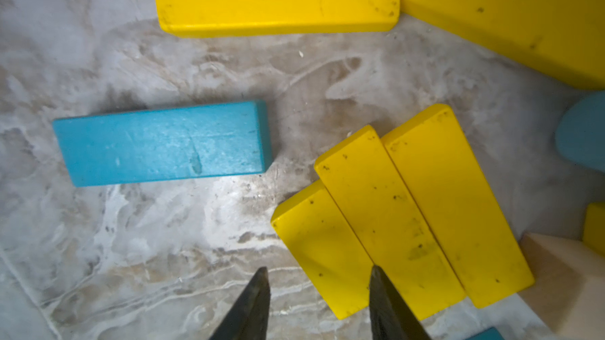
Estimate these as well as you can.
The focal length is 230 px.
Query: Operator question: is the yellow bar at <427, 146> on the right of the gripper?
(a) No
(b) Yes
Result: (b)
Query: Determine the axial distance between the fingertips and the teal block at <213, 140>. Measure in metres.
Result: 0.024 metres
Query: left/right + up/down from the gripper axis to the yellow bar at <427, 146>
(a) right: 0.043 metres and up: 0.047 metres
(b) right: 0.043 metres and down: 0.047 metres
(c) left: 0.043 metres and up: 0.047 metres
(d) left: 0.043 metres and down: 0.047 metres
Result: (a)
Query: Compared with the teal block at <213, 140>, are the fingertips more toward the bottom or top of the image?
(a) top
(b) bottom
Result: (b)
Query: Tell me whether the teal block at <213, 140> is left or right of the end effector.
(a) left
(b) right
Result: (a)
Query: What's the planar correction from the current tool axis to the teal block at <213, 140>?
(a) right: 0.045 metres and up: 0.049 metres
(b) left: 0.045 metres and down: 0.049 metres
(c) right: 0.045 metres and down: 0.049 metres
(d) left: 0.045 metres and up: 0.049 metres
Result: (d)
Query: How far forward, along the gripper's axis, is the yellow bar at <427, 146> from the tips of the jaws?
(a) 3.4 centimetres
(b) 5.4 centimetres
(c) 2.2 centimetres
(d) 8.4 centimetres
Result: (c)
